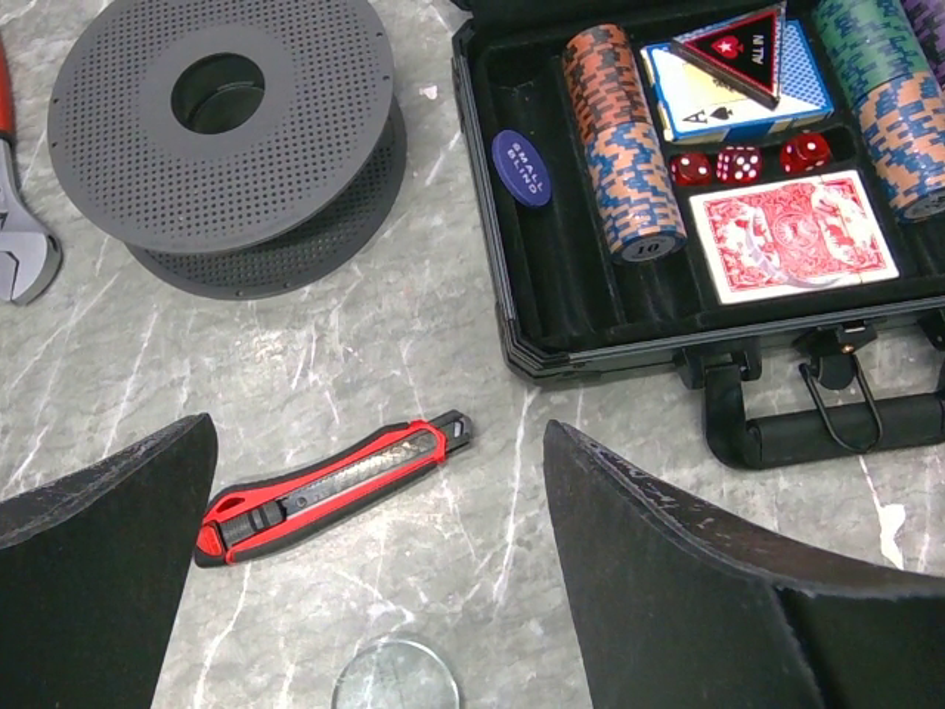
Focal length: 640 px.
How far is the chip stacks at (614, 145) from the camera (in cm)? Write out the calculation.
Physical size ≈ 3.9 cm
Edge pixels: (584, 154), (656, 133)
Size in the image = sqrt((656 - 584)^2 + (154 - 133)^2) = 75 px
Depth = focal length * physical size / size in the image = 640 * 3.9 / 75 = 33.3 cm
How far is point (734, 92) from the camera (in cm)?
36.1
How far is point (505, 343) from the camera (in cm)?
31.9
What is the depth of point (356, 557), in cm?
33.9
